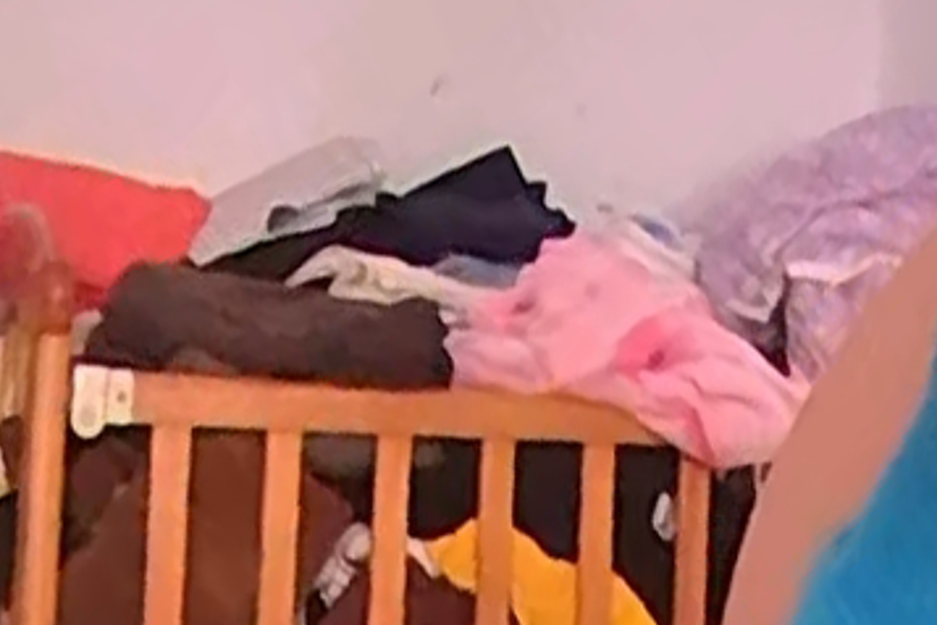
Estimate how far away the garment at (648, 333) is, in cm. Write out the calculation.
Edges: (470, 298), (798, 409)
Real span ≈ 30.1 cm
Span in the image = √((798 - 470)² + (409 - 298)²) = 346 px
Focal length ≈ 1670 px
Depth = focal length × real span / span in the image = 1670 × 30.1 / 346 = 145.3 cm
